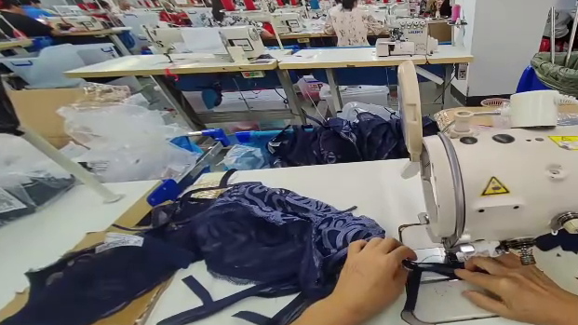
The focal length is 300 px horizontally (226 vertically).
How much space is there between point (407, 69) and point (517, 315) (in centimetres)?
33.3

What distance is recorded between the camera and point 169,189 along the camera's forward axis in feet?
2.577

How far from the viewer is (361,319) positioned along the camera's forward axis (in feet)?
0.895

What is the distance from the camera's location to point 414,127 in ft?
0.756

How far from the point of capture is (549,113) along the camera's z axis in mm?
197

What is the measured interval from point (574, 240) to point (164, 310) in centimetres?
54.0

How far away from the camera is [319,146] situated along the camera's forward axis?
781mm

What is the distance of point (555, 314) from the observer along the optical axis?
197 millimetres

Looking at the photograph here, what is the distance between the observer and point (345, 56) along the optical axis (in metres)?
1.901

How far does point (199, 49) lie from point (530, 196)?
2.262 metres

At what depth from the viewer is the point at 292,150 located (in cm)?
85.3

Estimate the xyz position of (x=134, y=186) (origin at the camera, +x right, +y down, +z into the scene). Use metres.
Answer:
(-0.278, 0.067, 0.748)

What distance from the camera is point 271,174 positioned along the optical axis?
665mm

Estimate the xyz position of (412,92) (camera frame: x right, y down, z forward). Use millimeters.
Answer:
(93, -77, 227)

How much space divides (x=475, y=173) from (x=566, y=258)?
288 millimetres

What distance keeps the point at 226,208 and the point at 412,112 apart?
368 millimetres

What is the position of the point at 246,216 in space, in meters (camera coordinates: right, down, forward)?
(-0.057, 0.104, 0.482)
